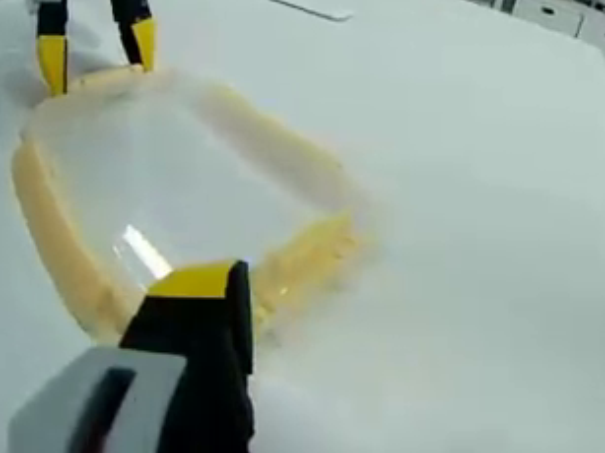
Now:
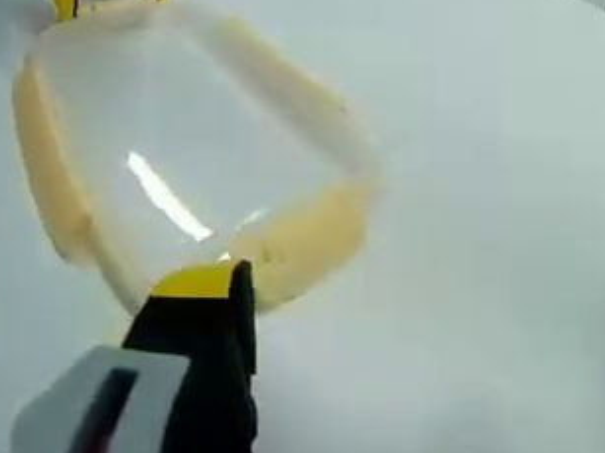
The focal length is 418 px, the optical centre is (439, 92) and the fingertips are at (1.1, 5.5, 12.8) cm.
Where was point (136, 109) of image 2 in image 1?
[135, 178]
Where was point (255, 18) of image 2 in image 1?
[241, 83]
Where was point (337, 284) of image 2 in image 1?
[334, 318]
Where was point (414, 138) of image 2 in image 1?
[404, 184]
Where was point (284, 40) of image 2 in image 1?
[271, 103]
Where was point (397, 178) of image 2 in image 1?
[387, 218]
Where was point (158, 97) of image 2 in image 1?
[155, 166]
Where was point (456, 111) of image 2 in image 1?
[442, 156]
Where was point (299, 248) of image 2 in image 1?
[295, 289]
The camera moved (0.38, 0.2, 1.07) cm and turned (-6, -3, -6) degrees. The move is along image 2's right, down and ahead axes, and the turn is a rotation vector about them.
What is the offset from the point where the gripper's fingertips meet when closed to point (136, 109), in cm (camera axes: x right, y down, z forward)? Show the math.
Match in image 1: (135, 178)
Lens distortion: too large to triangulate
Estimated depth ≈ 17.0 cm
Right of the camera ≈ -15.3 cm
Down from the camera ≈ 0.9 cm
From the fingertips = (right, down, depth) - fingertips = (-15.3, 0.9, 17.0) - (1.1, 5.5, 12.8) = (-16.4, -4.6, 4.2) cm
Would the fingertips close on that exact spot? no
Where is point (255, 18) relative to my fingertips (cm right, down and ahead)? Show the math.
Match in image 1: (241, 83)
Lens distortion: too large to triangulate
Estimated depth ≈ 30.0 cm
Right of the camera ≈ -14.4 cm
Down from the camera ≈ -5.7 cm
From the fingertips = (right, down, depth) - fingertips = (-14.4, -5.7, 30.0) - (1.1, 5.5, 12.8) = (-15.5, -11.2, 17.2) cm
Would the fingertips close on that exact spot? no
